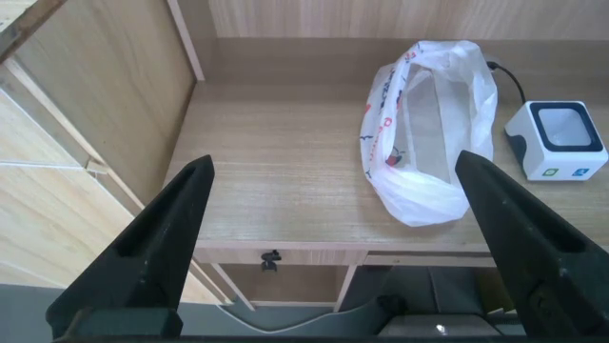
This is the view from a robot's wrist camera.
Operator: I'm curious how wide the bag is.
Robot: 196 millimeters
